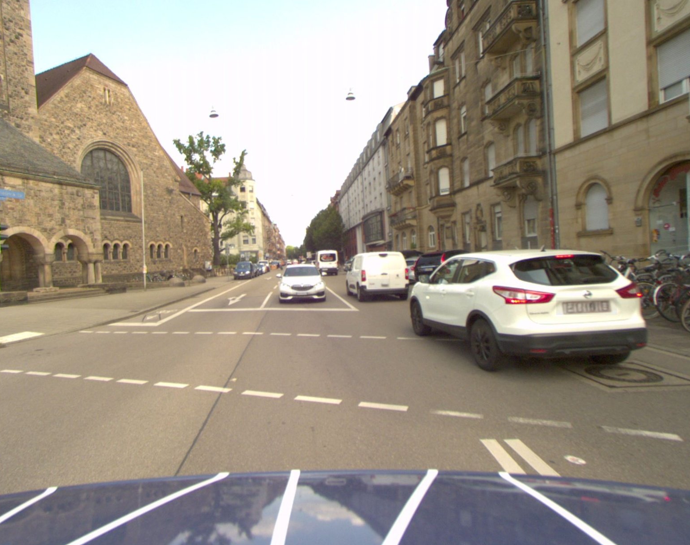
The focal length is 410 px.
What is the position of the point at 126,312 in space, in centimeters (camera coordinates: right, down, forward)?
(-858, 156, 1493)

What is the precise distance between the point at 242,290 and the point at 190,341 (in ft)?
53.7

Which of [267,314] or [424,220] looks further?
[424,220]

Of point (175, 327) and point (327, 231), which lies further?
point (327, 231)

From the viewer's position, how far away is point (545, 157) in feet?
65.1

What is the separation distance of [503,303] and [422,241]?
3345 cm

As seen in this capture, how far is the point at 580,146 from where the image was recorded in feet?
57.6

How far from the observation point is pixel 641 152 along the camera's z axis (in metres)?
14.8

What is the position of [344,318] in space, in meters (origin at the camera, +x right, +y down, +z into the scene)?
(-0.09, 1.32, 11.83)

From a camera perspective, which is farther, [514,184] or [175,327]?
[514,184]

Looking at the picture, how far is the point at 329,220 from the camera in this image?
256 feet

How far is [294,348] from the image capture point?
7.91m

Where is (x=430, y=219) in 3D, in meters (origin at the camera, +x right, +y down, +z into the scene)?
(7.06, -4.58, 36.07)

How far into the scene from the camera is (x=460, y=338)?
6045mm

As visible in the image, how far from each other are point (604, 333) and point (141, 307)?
16861mm

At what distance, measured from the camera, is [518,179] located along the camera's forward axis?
795 inches

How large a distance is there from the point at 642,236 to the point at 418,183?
2387 cm

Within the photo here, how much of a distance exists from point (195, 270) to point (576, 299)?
42980 millimetres

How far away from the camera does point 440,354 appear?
23.5ft

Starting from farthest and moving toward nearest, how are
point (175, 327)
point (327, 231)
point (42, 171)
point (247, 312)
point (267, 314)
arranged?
point (327, 231) → point (42, 171) → point (247, 312) → point (267, 314) → point (175, 327)

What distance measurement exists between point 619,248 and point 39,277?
27045mm

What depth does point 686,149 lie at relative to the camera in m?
13.3

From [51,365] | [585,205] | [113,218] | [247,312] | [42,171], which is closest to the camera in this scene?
[51,365]
